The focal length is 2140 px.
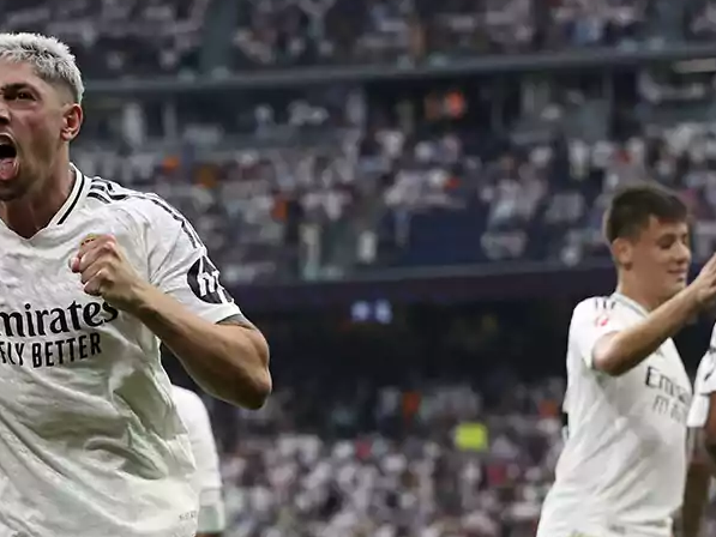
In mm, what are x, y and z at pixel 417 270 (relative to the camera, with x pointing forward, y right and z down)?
(36832, 1026, 32)

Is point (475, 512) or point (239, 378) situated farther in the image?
point (475, 512)

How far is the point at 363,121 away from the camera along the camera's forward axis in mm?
41505

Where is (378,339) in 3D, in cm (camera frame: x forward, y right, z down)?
(3887, 37, 129)

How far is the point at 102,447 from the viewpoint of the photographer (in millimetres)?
5534

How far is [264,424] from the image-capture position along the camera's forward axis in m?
37.1

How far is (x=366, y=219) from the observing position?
38449mm

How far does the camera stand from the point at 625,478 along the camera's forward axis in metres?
7.87

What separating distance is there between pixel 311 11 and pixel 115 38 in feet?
12.7

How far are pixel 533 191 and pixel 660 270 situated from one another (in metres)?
30.3

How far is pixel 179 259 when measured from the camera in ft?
18.0

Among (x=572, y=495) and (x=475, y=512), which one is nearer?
(x=572, y=495)

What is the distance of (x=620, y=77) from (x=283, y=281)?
789 cm

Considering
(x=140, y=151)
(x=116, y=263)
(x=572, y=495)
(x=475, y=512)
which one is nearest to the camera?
(x=116, y=263)

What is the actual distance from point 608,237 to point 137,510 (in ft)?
9.95

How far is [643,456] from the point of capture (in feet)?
25.9

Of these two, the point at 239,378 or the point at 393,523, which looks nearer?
the point at 239,378

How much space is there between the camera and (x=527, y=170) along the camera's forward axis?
38.7 meters

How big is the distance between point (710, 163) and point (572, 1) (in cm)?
543

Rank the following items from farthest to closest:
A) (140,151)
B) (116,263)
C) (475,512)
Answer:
(140,151)
(475,512)
(116,263)

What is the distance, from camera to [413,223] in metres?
38.2

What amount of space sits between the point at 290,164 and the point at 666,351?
31807mm

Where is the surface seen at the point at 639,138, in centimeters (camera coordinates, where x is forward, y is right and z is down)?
(3878, 505, -233)
